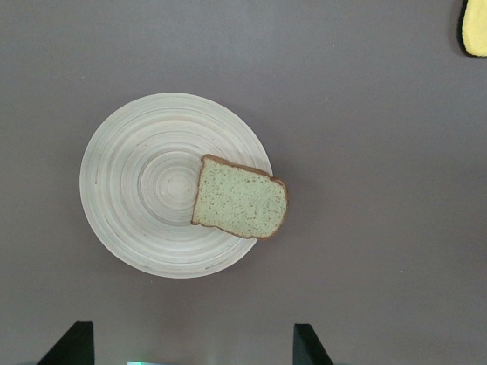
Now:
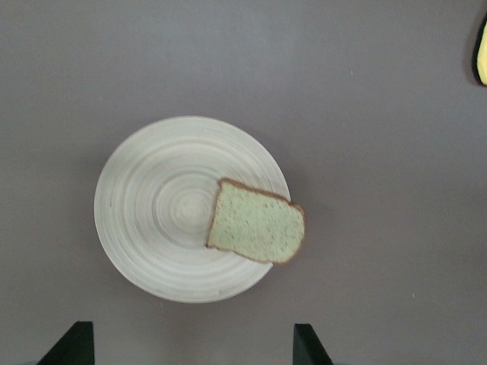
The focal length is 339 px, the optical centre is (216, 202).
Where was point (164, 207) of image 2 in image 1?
[149, 185]
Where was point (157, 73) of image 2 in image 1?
[137, 50]
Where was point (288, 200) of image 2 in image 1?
[270, 175]
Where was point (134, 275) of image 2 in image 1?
[122, 252]
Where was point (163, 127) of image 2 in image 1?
[144, 104]
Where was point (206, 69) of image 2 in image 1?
[186, 45]
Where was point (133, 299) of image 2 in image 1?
[124, 276]
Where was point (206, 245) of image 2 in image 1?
[191, 222]
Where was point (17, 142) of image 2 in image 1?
[3, 123]
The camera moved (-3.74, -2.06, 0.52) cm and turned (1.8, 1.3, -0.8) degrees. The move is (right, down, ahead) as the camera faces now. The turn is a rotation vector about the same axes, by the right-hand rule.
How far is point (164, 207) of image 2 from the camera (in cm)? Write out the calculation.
Same point in image 1: (149, 185)
Lens distortion: small
Without the rotation = (149, 185) rotated by (-1.8, -1.3, 0.8) degrees = (141, 195)
Parallax in x = 141 - 164 = -23 px
Pixels from centre = 141 - 216 = -75 px
Depth = (focal length * move right - pixels from centre * move ahead) / parallax = (339 * (-3.74) - (-75) * 0.52) / (-23) = (-1267.86 - (-39)) / (-23) = -1228.86 / (-23) = 53.4 cm
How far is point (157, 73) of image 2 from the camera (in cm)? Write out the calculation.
Same point in image 1: (137, 50)
Lens distortion: small
Without the rotation = (137, 50) rotated by (-1.8, -1.3, 0.8) degrees = (132, 61)
Parallax in x = 132 - 157 = -25 px
Pixels from centre = 132 - 216 = -84 px
Depth = (focal length * move right - pixels from centre * move ahead) / parallax = (339 * (-3.74) - (-84) * 0.52) / (-25) = (-1267.86 - (-43.68)) / (-25) = -1224.18 / (-25) = 49.0 cm
